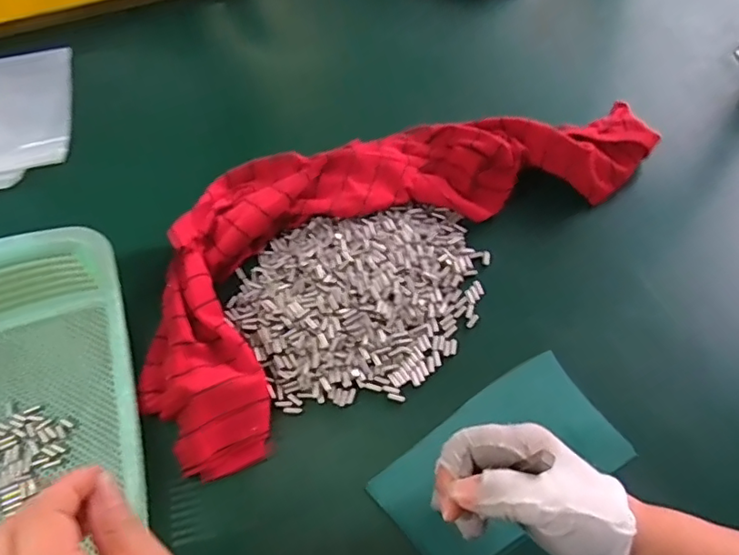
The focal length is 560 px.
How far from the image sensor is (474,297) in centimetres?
48.7

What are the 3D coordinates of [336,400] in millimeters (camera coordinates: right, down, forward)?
(-26, 100, 452)

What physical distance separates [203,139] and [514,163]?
40.9 cm

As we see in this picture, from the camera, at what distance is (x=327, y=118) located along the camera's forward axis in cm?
76.5

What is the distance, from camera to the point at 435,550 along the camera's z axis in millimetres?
397

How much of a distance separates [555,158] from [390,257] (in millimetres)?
182

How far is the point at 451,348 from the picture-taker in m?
0.47

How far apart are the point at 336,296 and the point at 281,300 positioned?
49mm

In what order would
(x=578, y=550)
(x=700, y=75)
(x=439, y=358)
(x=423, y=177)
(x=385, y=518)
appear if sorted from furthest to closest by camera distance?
(x=700, y=75) → (x=423, y=177) → (x=439, y=358) → (x=385, y=518) → (x=578, y=550)

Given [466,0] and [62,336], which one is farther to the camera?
[466,0]

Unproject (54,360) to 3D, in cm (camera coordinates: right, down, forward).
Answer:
(-27.1, 7.2, 48.1)

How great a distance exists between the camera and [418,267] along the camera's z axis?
0.49 m

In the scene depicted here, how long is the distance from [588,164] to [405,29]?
339 mm

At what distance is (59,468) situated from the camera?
43.6 cm

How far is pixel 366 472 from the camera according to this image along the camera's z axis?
1.395 feet

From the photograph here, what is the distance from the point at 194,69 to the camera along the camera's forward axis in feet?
2.28

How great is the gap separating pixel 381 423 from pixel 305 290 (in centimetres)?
12.9

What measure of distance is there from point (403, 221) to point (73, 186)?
36.2 centimetres

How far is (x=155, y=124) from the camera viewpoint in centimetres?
67.0

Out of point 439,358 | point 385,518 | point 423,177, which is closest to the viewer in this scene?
point 385,518

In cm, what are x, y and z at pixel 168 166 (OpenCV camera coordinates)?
(-24.7, -13.6, 68.6)

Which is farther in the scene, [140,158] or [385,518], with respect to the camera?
[140,158]

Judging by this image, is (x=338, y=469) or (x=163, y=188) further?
(x=163, y=188)
